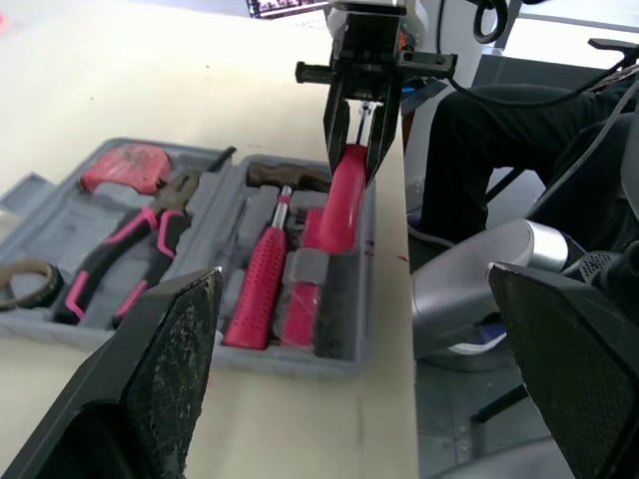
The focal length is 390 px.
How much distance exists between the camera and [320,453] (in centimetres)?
18.8

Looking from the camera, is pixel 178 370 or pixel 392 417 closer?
pixel 178 370

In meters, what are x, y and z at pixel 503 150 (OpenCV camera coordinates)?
(0.450, -0.226, 0.961)

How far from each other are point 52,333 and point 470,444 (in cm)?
89.8

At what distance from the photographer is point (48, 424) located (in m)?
0.06

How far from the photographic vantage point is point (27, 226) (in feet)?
0.84

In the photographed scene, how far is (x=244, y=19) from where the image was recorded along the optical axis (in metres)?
0.67

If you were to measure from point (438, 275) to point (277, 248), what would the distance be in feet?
0.81

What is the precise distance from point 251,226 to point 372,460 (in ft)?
0.55

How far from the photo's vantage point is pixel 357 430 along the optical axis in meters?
0.20

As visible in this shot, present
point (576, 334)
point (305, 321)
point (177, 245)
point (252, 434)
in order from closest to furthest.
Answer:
point (576, 334)
point (252, 434)
point (305, 321)
point (177, 245)

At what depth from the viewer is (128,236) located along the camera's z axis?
0.26 m

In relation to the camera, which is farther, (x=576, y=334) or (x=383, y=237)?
(x=383, y=237)

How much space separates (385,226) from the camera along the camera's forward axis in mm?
314

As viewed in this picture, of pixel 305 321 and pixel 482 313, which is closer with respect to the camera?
pixel 305 321

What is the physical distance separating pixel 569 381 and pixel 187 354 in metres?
0.07

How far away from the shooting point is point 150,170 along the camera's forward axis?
0.32 m

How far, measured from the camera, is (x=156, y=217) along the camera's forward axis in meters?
0.28

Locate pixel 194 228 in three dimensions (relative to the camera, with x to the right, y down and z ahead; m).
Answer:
(-0.088, -0.009, 0.273)

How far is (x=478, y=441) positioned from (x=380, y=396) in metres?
0.81

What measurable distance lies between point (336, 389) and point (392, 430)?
35 millimetres

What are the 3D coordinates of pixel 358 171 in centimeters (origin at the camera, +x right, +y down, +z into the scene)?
(2.3, -4.2, 23.7)

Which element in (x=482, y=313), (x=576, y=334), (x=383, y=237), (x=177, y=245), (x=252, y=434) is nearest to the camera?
(x=576, y=334)
